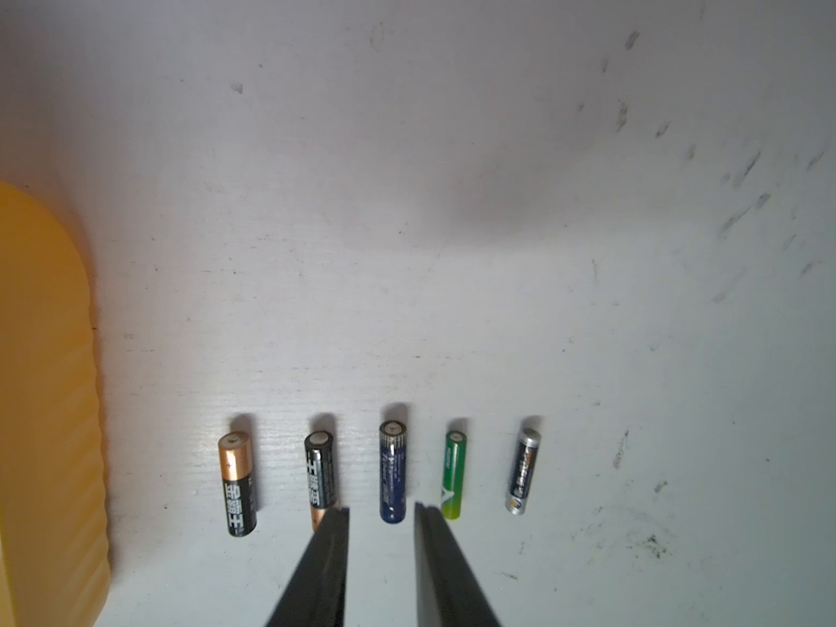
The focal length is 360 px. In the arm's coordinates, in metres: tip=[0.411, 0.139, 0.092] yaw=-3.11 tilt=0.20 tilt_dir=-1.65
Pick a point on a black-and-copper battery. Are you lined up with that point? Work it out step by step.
Black-and-copper battery: pixel (235, 444)
Where the gripper would land: (374, 386)
Error right in the picture ≈ -0.065 m
Error up in the picture ≈ -0.023 m
Picture right, in the arm's axes = (cos(yaw), sin(yaw)) = (cos(-3.11), sin(-3.11)) = (-1.000, -0.032)
Picture up, in the arm's axes = (-sin(yaw), cos(yaw)) = (0.032, -1.000)
Move = error right × picture right + error up × picture up = -0.065 × (-1.000, -0.032) + (-0.023) × (0.032, -1.000) = (0.064, 0.025) m
New position = tip + move = (0.411, 0.139) + (0.064, 0.025) = (0.475, 0.164) m
Distance to move = √(0.064² + 0.025²) = 0.069 m
Lined up (within 0.02 m)? 0.069 ≥ 0.02, so no
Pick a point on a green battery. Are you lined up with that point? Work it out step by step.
Green battery: pixel (454, 437)
Where the gripper would land: (374, 386)
Error right in the picture ≈ 0.038 m
Error up in the picture ≈ -0.023 m
Picture right, in the arm's axes = (cos(yaw), sin(yaw)) = (cos(-3.11), sin(-3.11)) = (-1.000, -0.032)
Picture up, in the arm's axes = (-sin(yaw), cos(yaw)) = (0.032, -1.000)
Move = error right × picture right + error up × picture up = 0.038 × (-1.000, -0.032) + (-0.023) × (0.032, -1.000) = (-0.039, 0.022) m
New position = tip + move = (0.411, 0.139) + (-0.039, 0.022) = (0.372, 0.161) m
Distance to move = √((-0.039)² + 0.022²) = 0.045 m
Lined up (within 0.02 m)? 0.045 ≥ 0.02, so no
